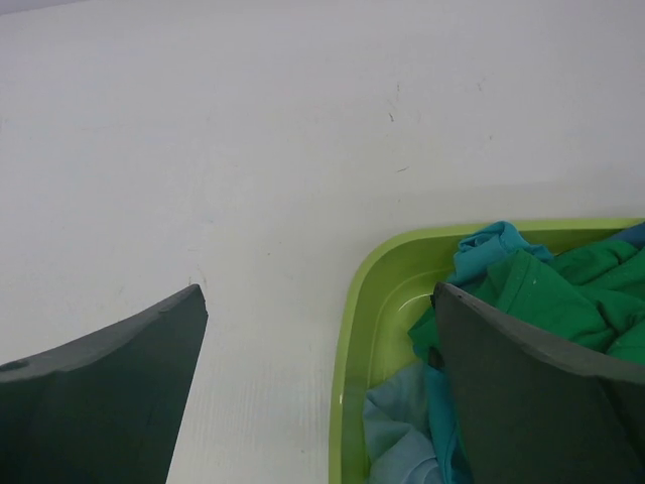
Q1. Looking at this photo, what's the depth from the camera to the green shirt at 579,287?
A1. 236 mm

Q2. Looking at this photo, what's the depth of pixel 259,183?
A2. 427 mm

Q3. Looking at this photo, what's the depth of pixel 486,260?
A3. 250 mm

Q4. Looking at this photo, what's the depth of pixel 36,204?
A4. 472 mm

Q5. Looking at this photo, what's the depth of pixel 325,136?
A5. 435 mm

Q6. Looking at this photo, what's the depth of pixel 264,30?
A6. 518 mm

